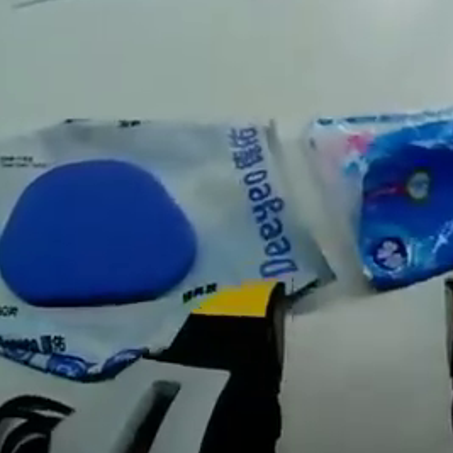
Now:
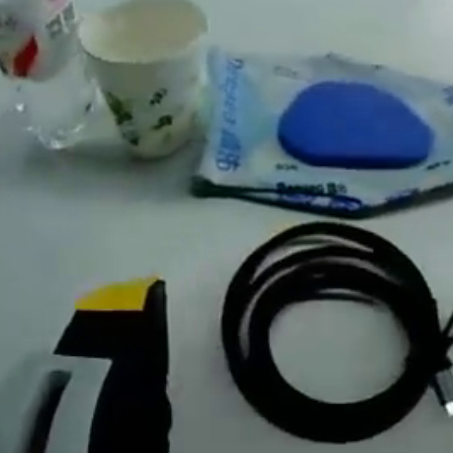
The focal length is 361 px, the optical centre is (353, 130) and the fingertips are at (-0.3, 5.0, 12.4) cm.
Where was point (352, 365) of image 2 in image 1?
out of view
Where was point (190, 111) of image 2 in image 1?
out of view
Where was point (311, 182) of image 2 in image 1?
[26, 335]
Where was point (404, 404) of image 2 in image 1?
out of view
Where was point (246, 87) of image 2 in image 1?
out of view
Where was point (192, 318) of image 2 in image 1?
out of view
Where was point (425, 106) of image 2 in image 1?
[195, 179]
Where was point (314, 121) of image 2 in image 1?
[36, 238]
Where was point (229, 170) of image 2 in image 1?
out of view
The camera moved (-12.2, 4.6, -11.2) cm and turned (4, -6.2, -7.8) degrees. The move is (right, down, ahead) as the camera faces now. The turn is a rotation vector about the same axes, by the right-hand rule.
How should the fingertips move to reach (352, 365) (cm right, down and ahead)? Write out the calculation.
In image 1: out of view, so can't triangulate
Depth ≈ 15.1 cm
Right of the camera ≈ -0.1 cm
Down from the camera ≈ 11.7 cm
From the fingertips = (right, down, depth) − fingertips = (-0.1, 11.7, 15.1) − (-0.3, 5.0, 12.4) = (0.2, 6.7, 2.7) cm
Would the fingertips close on that exact spot? no
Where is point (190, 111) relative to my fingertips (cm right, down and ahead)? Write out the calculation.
In image 1: out of view, so can't triangulate
Depth ≈ 19.4 cm
Right of the camera ≈ -9.5 cm
Down from the camera ≈ -1.1 cm
From the fingertips = (right, down, depth) − fingertips = (-9.5, -1.1, 19.4) − (-0.3, 5.0, 12.4) = (-9.2, -6.1, 7.0) cm
Would the fingertips close on that exact spot? no
